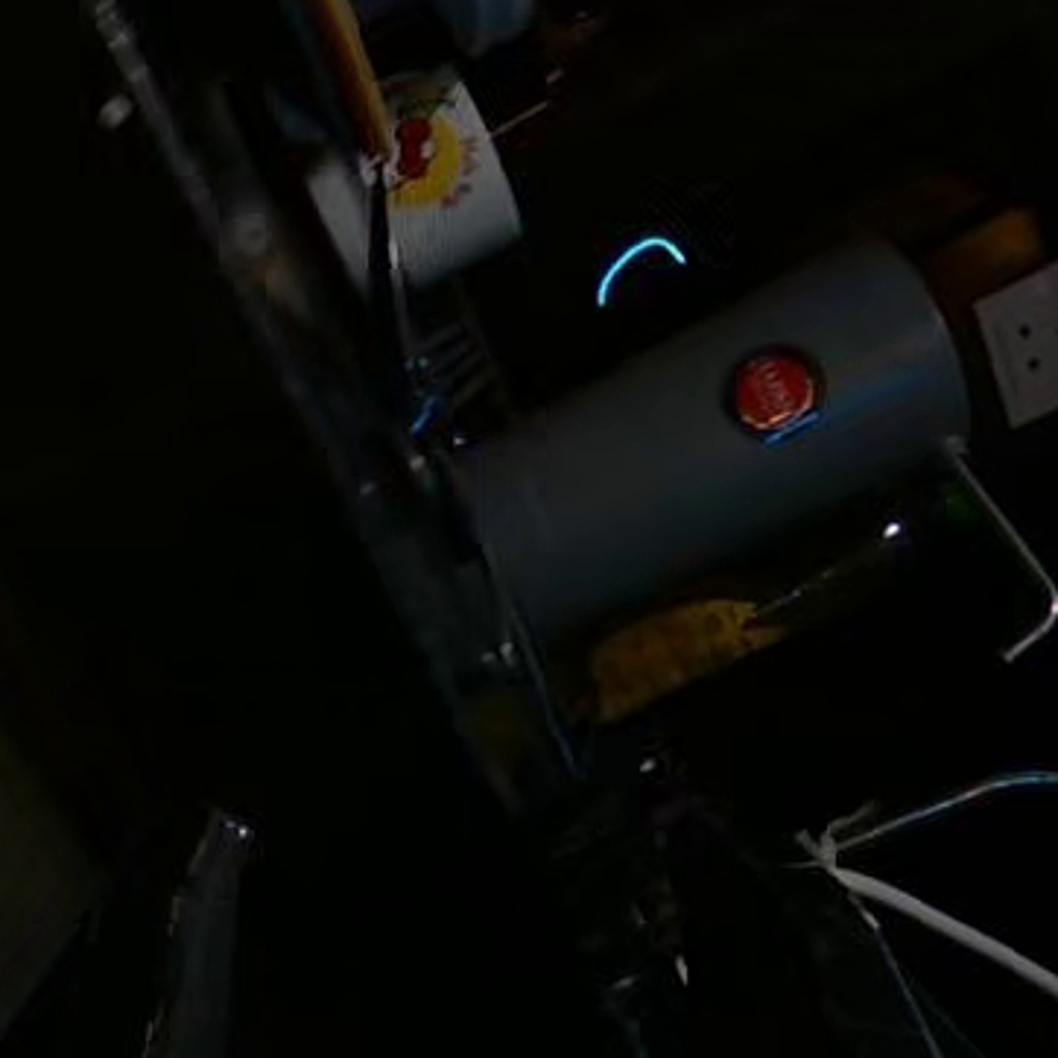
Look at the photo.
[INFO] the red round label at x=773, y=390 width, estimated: 1.7 inches.
